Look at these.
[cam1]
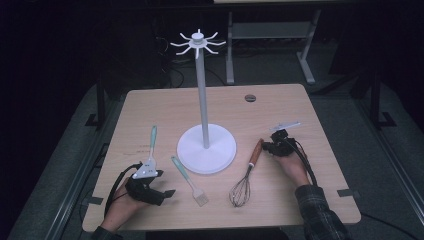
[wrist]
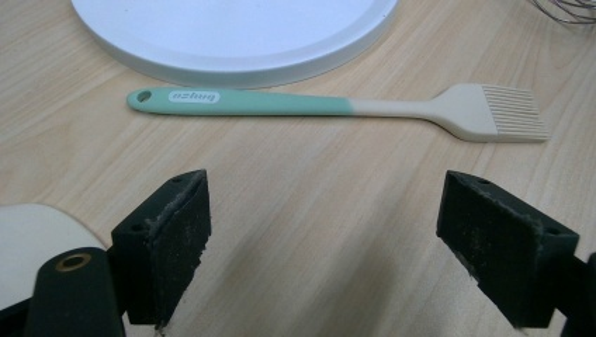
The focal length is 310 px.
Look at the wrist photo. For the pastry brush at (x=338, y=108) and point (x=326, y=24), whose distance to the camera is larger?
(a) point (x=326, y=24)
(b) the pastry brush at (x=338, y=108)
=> (a) point (x=326, y=24)
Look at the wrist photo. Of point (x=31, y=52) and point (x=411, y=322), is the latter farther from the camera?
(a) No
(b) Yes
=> (a) No
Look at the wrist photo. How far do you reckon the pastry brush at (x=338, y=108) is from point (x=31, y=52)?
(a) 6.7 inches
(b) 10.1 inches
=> (a) 6.7 inches
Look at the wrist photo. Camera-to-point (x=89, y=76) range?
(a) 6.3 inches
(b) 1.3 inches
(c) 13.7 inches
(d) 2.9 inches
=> (a) 6.3 inches
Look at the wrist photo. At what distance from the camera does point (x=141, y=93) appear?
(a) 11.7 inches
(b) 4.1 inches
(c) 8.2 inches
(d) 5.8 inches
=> (d) 5.8 inches
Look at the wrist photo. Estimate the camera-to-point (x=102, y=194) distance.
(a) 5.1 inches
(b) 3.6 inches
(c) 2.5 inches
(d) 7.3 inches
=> (a) 5.1 inches
